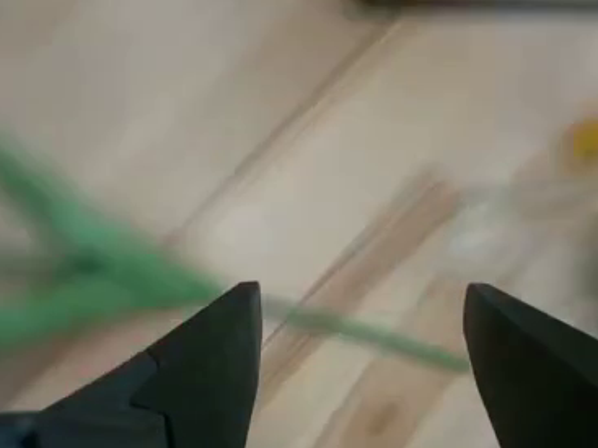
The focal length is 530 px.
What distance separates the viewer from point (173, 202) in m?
0.209

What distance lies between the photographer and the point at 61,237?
0.626ft

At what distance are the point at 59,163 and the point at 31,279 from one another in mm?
42

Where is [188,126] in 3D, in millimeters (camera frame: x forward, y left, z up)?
(211, 44, 39)

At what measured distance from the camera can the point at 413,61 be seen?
25.4 centimetres

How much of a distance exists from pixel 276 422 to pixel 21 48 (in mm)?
175

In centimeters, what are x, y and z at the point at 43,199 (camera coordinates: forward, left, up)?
(19.0, 9.1, 0.9)

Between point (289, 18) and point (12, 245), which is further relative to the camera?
point (289, 18)

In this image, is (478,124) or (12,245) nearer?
(12,245)

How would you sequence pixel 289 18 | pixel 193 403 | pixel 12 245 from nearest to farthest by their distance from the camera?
pixel 193 403 < pixel 12 245 < pixel 289 18

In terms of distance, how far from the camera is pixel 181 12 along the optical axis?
8.24 inches

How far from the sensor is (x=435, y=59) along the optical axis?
25.9 centimetres

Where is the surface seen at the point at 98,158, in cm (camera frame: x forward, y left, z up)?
(19.8, 7.4, 2.4)

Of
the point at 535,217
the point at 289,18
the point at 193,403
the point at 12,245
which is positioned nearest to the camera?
the point at 193,403

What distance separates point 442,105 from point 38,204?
187mm

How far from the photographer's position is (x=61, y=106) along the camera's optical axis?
0.192 m

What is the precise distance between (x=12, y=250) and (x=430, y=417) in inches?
7.87

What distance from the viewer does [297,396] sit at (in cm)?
23.0

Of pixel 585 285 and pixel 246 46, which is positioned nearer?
pixel 246 46

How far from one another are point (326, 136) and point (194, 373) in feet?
0.589

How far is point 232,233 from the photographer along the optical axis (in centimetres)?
21.9

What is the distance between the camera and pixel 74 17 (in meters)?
0.194

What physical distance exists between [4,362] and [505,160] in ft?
0.807
